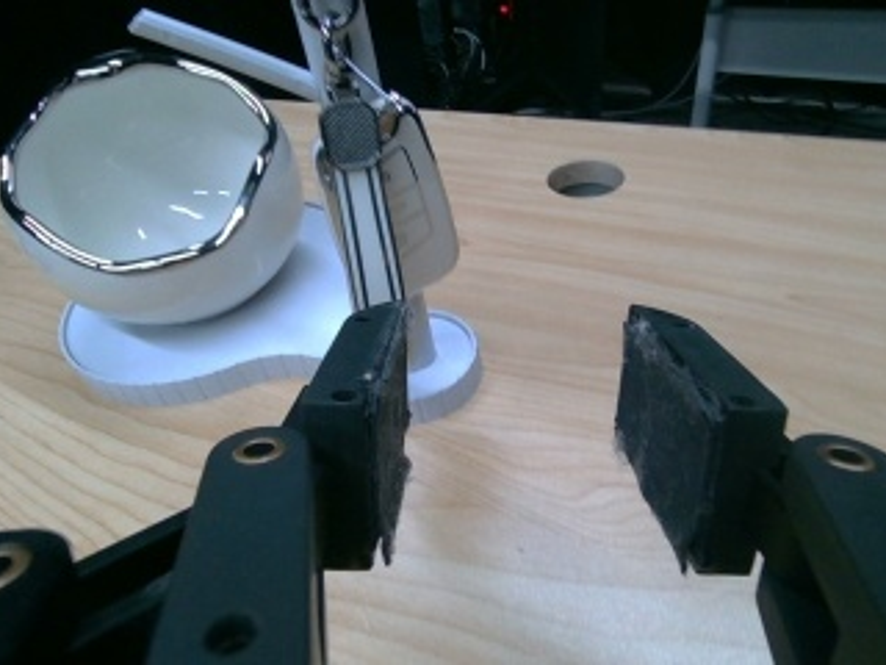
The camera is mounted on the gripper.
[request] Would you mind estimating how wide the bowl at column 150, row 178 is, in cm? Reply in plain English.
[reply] The width of the bowl at column 150, row 178 is 13.0 centimetres.
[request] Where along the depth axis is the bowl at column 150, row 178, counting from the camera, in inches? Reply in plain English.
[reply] In camera coordinates, the bowl at column 150, row 178 has a depth of 12.8 inches.
